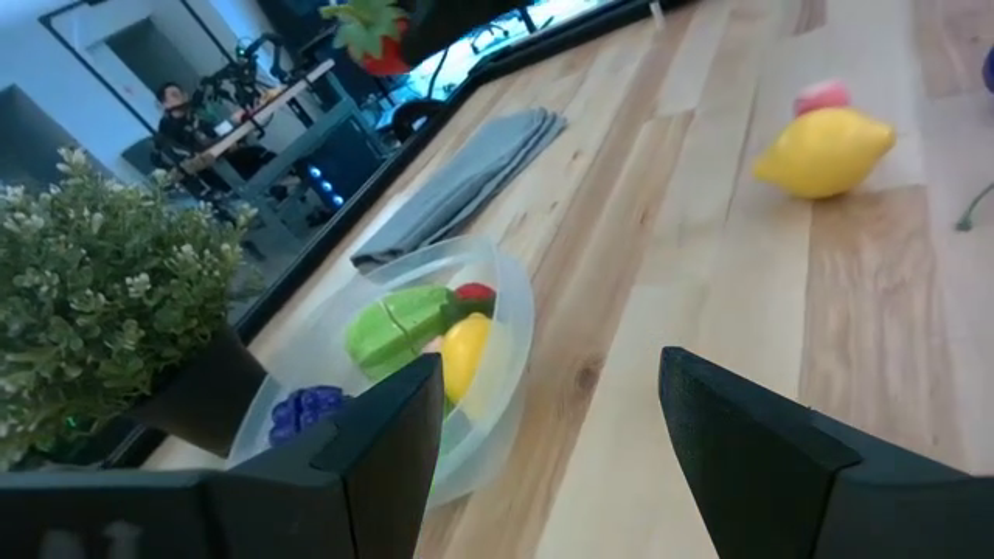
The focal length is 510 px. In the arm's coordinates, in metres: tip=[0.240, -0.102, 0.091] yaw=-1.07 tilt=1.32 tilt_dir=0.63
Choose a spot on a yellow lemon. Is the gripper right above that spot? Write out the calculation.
Yellow lemon: pixel (819, 160)
Where the gripper would land: below the picture
Error right in the picture: about 0.125 m
Error up in the picture: about 0.162 m
Picture right, in the arm's axes = (cos(yaw), sin(yaw)) = (cos(-1.07), sin(-1.07)) = (0.480, -0.877)
Picture up, in the arm's axes = (-sin(yaw), cos(yaw)) = (0.877, 0.480)
Move = error right * picture right + error up * picture up = 0.125 * (0.480, -0.877) + 0.162 * (0.877, 0.480) = (0.202, -0.032) m
Target = tip + move = (0.240, -0.102) + (0.202, -0.032) = (0.442, -0.134) m
Distance to move = sqrt(0.202^2 + (-0.032)^2) = 0.205 m
Lined up (within 0.02 m)? 0.205 >= 0.02, so no
